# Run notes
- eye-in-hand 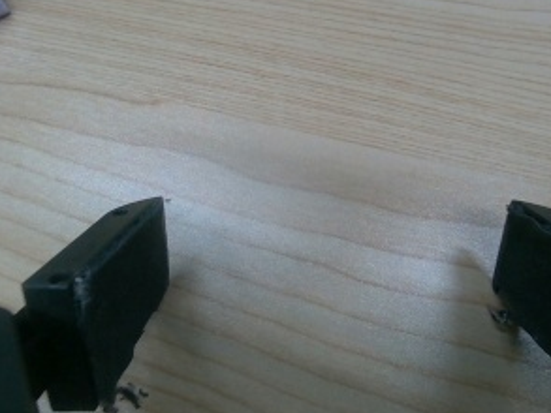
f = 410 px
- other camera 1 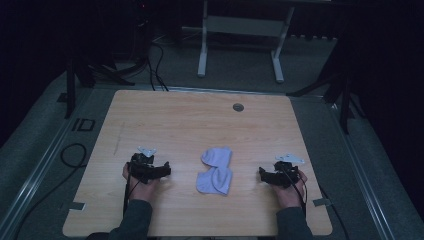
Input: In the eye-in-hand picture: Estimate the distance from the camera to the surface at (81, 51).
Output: The camera is 0.142 meters from the surface at (81, 51).
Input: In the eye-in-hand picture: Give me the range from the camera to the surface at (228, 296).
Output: The depth is 0.101 meters.
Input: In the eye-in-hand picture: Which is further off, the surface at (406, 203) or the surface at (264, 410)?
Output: The surface at (406, 203) is more distant.
